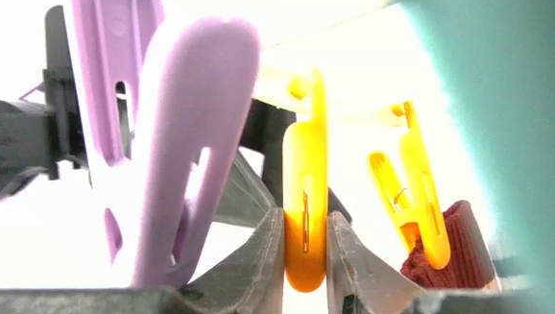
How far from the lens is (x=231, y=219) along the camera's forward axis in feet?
0.629

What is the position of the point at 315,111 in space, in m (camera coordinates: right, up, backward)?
(0.012, 0.015, -0.135)

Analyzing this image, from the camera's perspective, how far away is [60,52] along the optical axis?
30.1 cm

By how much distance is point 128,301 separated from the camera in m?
0.035

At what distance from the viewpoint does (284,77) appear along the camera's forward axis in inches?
5.39

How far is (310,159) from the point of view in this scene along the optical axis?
0.134 m

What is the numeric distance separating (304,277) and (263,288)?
0.057m

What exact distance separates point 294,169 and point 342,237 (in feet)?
0.107

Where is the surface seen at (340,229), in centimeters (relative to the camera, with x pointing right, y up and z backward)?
(1.8, -2.1, -11.8)

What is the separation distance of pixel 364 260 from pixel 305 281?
46 mm

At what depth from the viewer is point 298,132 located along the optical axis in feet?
0.436

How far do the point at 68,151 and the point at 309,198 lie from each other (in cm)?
24.0

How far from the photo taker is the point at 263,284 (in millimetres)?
82

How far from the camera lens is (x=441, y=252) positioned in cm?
17.1

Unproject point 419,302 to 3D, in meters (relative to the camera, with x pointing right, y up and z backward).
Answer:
(0.012, -0.012, -0.033)

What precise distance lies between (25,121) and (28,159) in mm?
26

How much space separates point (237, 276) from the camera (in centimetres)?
8.7

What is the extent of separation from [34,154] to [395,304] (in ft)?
0.953
